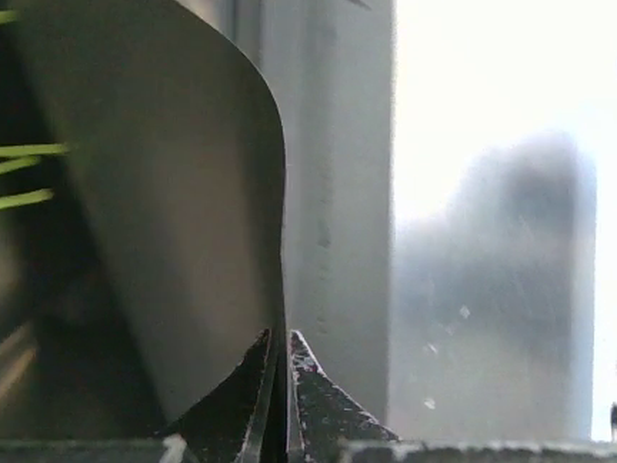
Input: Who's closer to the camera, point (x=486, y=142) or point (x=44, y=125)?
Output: point (x=44, y=125)
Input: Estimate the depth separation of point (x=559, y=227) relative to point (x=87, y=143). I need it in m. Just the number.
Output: 0.332
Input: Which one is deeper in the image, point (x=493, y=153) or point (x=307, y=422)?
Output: point (x=493, y=153)
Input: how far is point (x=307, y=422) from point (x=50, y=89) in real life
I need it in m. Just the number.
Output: 0.265
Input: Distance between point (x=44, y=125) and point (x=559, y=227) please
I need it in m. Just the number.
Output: 0.516
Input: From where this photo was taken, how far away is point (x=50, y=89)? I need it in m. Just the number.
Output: 0.288
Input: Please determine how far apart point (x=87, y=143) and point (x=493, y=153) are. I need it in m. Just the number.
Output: 0.391
